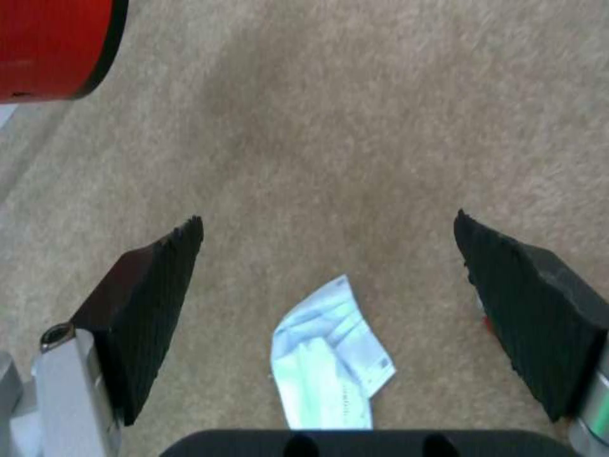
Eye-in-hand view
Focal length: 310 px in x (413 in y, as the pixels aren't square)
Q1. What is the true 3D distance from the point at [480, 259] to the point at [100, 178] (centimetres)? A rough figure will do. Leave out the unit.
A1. 50

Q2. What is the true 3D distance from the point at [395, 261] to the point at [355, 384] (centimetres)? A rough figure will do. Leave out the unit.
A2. 9

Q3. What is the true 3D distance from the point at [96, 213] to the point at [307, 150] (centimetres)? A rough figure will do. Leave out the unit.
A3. 31

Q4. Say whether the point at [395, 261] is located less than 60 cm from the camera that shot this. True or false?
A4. True

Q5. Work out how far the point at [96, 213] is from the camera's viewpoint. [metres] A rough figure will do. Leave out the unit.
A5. 0.43

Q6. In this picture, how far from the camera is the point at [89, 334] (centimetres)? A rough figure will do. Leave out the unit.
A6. 7

